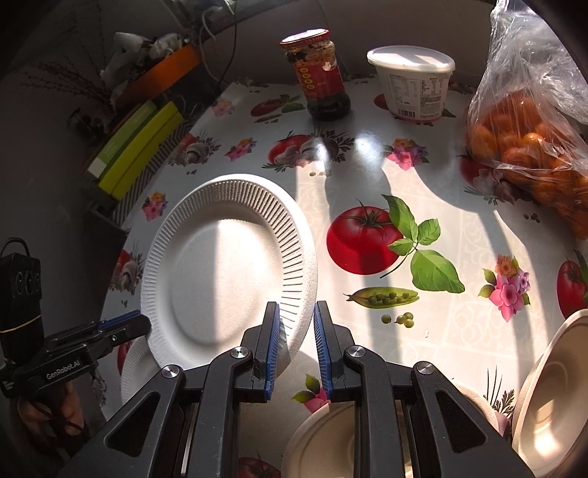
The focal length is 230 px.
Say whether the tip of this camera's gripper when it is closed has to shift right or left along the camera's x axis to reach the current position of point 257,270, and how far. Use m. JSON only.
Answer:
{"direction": "left", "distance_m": 0.025}

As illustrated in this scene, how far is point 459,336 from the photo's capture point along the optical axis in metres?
0.128

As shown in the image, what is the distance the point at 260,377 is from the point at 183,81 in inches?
26.99

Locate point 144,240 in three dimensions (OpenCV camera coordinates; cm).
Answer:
(-25.7, -1.7, 32.8)

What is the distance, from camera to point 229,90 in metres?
0.407

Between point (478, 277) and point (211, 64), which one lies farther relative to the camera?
point (211, 64)

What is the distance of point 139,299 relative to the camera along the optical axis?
274 mm

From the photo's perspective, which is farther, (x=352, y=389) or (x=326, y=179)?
(x=326, y=179)

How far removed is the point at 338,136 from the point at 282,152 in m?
0.079

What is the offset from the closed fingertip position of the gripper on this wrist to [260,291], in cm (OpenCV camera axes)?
(-2.2, -0.9, 1.6)

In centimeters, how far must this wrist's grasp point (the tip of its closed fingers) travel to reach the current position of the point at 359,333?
6.5

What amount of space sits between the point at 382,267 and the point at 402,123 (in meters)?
0.208

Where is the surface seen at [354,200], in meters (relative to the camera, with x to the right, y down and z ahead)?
(0.060, -0.049, 0.214)

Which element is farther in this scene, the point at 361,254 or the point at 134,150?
the point at 134,150

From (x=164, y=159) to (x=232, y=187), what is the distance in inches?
17.43

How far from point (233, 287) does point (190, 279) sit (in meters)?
0.048

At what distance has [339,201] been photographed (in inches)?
8.66

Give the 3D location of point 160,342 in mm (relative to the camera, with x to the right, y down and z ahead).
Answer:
(-113, 79, 157)

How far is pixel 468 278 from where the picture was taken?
0.470 feet

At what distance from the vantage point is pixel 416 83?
0.182 meters

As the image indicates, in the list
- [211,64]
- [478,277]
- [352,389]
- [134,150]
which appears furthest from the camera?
[211,64]

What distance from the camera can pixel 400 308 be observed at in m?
0.157

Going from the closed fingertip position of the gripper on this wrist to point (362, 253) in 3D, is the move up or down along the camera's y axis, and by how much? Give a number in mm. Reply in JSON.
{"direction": "up", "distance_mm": 33}

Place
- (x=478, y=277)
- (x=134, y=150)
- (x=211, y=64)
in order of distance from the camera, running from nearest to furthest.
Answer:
1. (x=478, y=277)
2. (x=134, y=150)
3. (x=211, y=64)

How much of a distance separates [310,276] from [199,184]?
0.946 ft

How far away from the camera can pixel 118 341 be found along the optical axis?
0.437 ft

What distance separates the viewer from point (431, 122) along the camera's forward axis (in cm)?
22.9
